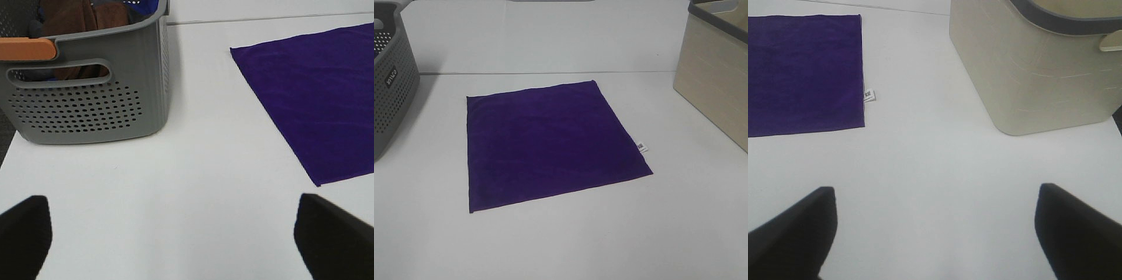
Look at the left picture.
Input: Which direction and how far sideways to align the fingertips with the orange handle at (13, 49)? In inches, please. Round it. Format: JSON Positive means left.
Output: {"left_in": 6}
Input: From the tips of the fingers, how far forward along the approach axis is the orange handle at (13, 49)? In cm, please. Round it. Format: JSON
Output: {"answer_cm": 22}
